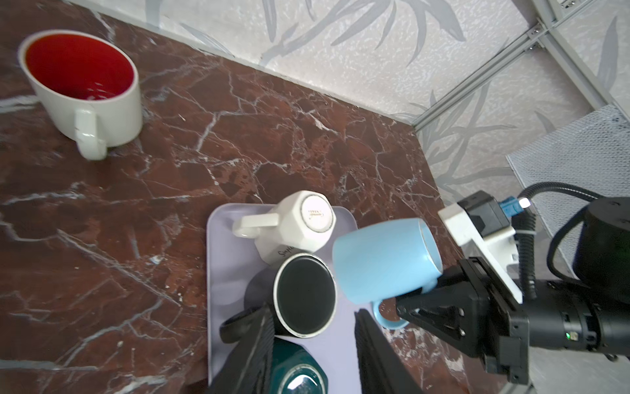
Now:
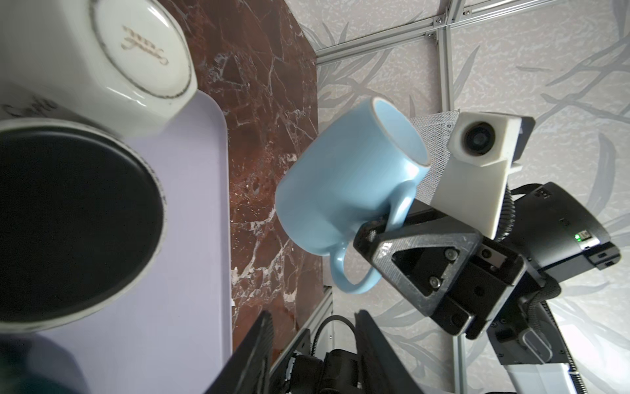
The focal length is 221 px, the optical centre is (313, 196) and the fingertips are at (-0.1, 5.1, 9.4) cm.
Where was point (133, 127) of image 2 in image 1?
[316, 248]
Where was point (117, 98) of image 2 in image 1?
[311, 240]
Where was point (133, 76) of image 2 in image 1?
[314, 228]
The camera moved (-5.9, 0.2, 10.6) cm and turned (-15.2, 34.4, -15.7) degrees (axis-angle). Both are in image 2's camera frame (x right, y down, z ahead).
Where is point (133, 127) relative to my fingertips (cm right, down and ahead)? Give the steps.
Same point in image 1: (316, 248)
Lens distortion: small, but non-square pixels can throw off triangulation
Depth ≈ 11.5 cm
Right of the camera ≈ -9.4 cm
Down from the camera ≈ -3.4 cm
From the fingertips = (right, down, depth) − fingertips = (-9.4, -3.4, 11.5) − (-0.1, 5.1, 9.4) = (-9.3, -8.5, 2.1) cm
Is that point where the fingertips would close? no
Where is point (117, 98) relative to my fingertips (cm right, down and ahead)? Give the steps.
Same point in image 1: (311, 240)
Lens distortion: small, but non-square pixels can throw off triangulation
Depth ≈ 10.0 cm
Right of the camera ≈ -8.9 cm
Down from the camera ≈ -4.1 cm
From the fingertips = (right, down, depth) − fingertips = (-8.9, -4.1, 10.0) − (-0.1, 5.1, 9.4) = (-8.8, -9.2, 0.6) cm
Is that point where the fingertips would close? no
